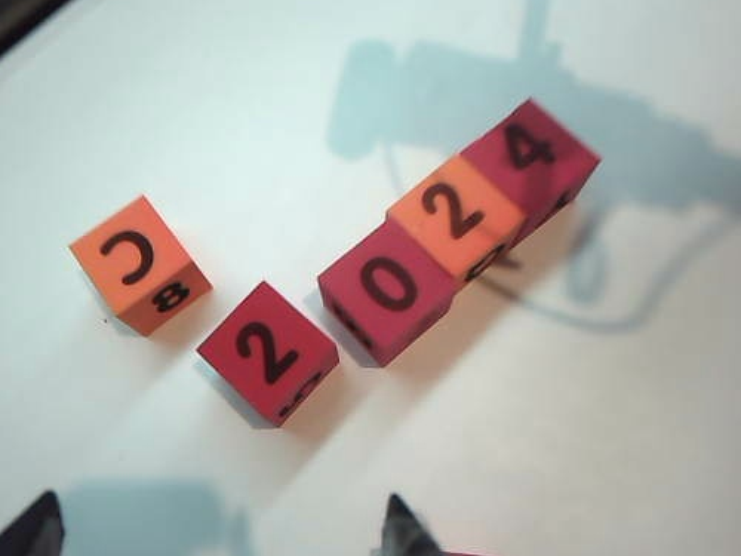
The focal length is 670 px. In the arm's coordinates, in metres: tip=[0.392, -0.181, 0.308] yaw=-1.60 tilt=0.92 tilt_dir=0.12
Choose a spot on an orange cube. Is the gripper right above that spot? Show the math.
Orange cube: pixel (132, 258)
Spot straight below the gripper: (367, 533)
Error right in the image: about -0.116 m
Error up in the image: about 0.133 m
Image right, in the arm's axes = (cos(yaw), sin(yaw)) = (cos(-1.60), sin(-1.60)) = (-0.029, -1.000)
Image up, in the arm's axes = (-sin(yaw), cos(yaw)) = (1.000, -0.029)
Move = error right * image right + error up * image up = -0.116 * (-0.029, -1.000) + 0.133 * (1.000, -0.029) = (0.136, 0.112) m
New position = tip + move = (0.392, -0.181) + (0.136, 0.112) = (0.528, -0.069) m
Distance to move = sqrt(0.136^2 + 0.112^2) = 0.176 m
Lined up (within 0.02 m)? 0.176 >= 0.02, so no
